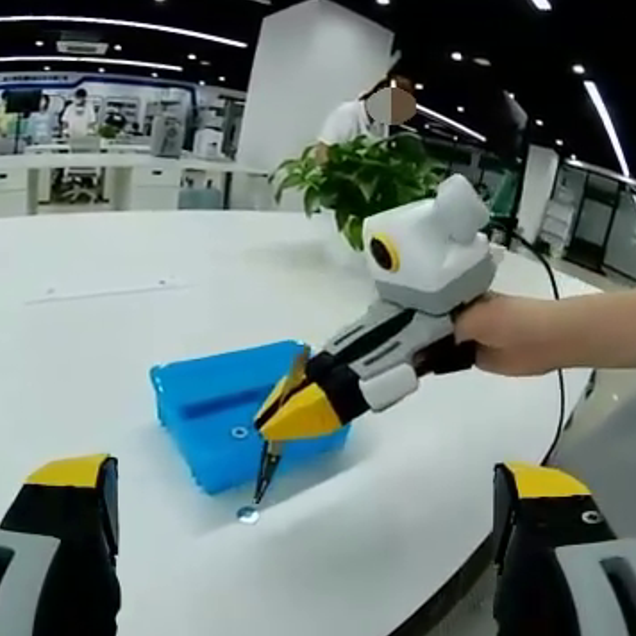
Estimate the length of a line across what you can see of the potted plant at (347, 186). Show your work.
Physical size ≈ 30.1 cm
Opposite edges: (310, 215), (414, 136)
Size in pixels = √((414 − 310)² + (215 − 136)²) = 131 px
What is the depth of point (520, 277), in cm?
112.6
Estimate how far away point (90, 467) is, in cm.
8.5
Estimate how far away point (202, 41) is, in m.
4.540
